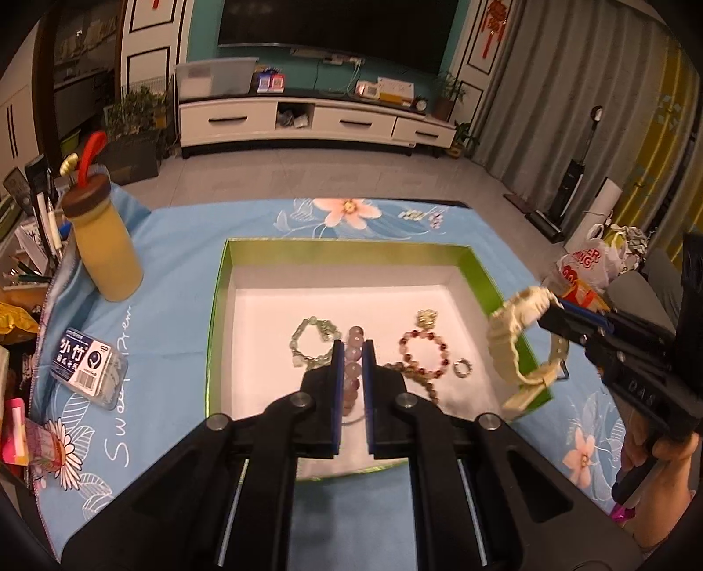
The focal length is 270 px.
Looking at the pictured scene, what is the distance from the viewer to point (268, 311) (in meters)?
0.270

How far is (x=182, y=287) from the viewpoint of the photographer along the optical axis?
0.871ft

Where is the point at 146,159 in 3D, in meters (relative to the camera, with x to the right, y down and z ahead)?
(-1.143, -0.662, 1.068)

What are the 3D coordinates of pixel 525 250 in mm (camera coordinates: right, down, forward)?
(1051, -169, 1385)

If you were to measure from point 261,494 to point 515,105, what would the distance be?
2.803m

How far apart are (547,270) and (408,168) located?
46.02 inches

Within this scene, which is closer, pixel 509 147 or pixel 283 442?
pixel 283 442

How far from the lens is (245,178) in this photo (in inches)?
51.03

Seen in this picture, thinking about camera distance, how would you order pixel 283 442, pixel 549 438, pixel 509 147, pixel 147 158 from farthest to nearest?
pixel 509 147
pixel 147 158
pixel 549 438
pixel 283 442

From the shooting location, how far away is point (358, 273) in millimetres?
297

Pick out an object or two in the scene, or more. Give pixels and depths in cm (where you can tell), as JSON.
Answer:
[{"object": "green-rimmed box", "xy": [222, 308], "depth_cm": 20.5}, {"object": "yellow bottle", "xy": [106, 251]}, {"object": "red bead bracelet", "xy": [424, 356]}, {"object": "printed bag", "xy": [591, 264]}, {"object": "pink-purple bead bracelet", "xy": [354, 352]}, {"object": "small labelled plastic case", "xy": [90, 367]}]

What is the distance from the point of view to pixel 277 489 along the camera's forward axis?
0.134 feet

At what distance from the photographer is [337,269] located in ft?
0.941

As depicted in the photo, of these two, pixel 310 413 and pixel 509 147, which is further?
pixel 509 147

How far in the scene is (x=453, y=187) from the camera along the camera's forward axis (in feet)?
5.776

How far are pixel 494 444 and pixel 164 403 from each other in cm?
24.8

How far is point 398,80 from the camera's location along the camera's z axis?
1.667m

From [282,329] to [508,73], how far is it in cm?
287.4
